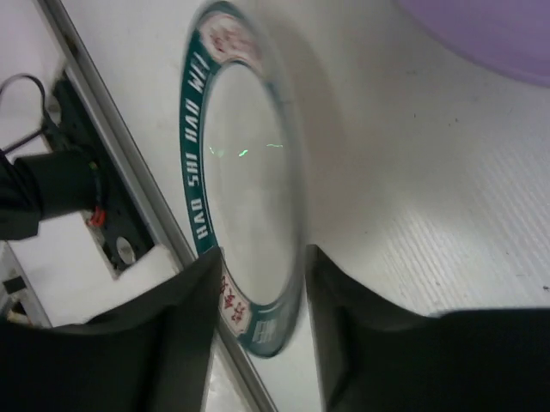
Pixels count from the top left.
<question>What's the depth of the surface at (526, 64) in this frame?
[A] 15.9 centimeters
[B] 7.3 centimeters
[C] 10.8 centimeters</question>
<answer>[C]</answer>
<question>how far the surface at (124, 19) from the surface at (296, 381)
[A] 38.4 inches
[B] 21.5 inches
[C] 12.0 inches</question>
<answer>[C]</answer>
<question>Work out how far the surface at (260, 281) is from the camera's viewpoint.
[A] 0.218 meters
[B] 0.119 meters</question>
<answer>[A]</answer>
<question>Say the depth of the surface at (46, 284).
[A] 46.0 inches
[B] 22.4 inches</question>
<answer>[B]</answer>
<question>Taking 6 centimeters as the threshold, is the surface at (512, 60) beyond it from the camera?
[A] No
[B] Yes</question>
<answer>[B]</answer>
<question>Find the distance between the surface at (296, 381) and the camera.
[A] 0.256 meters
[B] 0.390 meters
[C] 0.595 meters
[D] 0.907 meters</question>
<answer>[A]</answer>
